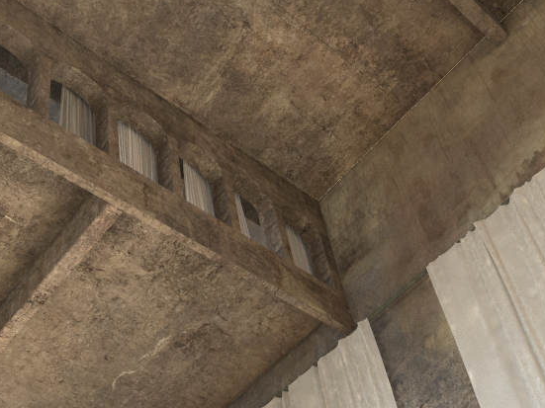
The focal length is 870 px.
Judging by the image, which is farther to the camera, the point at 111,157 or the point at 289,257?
the point at 289,257

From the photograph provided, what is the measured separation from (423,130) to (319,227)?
6.34 feet

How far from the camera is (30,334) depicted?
35.9 feet

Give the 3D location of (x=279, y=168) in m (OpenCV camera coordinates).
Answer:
(0.10, -0.49, 12.68)

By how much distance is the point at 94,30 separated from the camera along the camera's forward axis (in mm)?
11092

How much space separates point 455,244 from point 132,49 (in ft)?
15.3

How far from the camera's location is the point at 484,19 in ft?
37.2

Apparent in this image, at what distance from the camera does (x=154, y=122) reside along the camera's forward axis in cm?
1111

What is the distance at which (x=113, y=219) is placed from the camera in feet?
30.8

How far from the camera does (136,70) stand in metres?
11.5

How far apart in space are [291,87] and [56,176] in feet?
12.1

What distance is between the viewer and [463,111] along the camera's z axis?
37.7 feet

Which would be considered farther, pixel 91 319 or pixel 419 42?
pixel 419 42

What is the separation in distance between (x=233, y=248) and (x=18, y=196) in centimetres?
245

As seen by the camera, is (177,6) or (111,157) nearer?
(111,157)

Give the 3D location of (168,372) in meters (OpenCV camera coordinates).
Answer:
(-1.43, 2.29, 11.72)

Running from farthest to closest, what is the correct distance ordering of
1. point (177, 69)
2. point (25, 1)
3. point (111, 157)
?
point (177, 69) → point (25, 1) → point (111, 157)

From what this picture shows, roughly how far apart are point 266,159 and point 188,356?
3.00 meters

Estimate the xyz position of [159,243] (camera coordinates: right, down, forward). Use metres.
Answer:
(-1.33, 0.47, 10.36)

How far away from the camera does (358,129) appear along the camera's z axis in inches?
491

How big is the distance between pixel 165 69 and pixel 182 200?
7.08ft

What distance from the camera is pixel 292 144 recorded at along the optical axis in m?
12.5

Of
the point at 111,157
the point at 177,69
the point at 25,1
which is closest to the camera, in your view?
the point at 111,157
